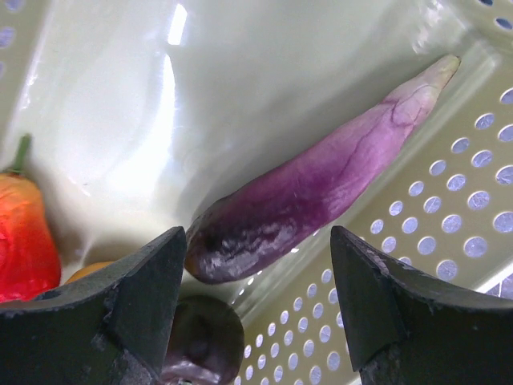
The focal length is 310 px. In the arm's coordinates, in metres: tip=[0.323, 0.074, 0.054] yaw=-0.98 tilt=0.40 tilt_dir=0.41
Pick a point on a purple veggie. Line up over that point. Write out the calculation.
Purple veggie: pixel (252, 226)
Going straight down, the gripper lands at: (255, 227)
Gap right in the image ≈ -0.001 m
Gap up in the image ≈ 0.000 m
Image right, in the arm's axes = (cos(yaw), sin(yaw)) = (cos(-0.98), sin(-0.98)) = (0.557, -0.830)
Image up, in the arm's axes = (-sin(yaw), cos(yaw)) = (0.830, 0.557)
Move = gap right * image right + gap up * image up = -0.001 * (0.557, -0.830) + 0.000 * (0.830, 0.557) = (-0.001, 0.001) m
Goal = tip + move = (0.323, 0.074) + (-0.001, 0.001) = (0.322, 0.075) m
Length of the move = sqrt((-0.001)^2 + 0.001^2) = 0.001 m
Lined up to begin with (within 0.02 m)? 0.001 < 0.02, so yes
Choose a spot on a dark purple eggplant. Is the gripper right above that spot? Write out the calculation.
Dark purple eggplant: pixel (205, 348)
Going straight down, the gripper lands at: (255, 227)
Gap right in the image ≈ -0.032 m
Gap up in the image ≈ -0.081 m
Image right, in the arm's axes = (cos(yaw), sin(yaw)) = (cos(-0.98), sin(-0.98)) = (0.557, -0.830)
Image up, in the arm's axes = (-sin(yaw), cos(yaw)) = (0.830, 0.557)
Move = gap right * image right + gap up * image up = -0.032 * (0.557, -0.830) + (-0.081) * (0.830, 0.557) = (-0.085, -0.019) m
Goal = tip + move = (0.323, 0.074) + (-0.085, -0.019) = (0.238, 0.055) m
Length of the move = sqrt((-0.085)^2 + (-0.019)^2) = 0.087 m
Lined up (within 0.02 m)? 0.087 >= 0.02, so no
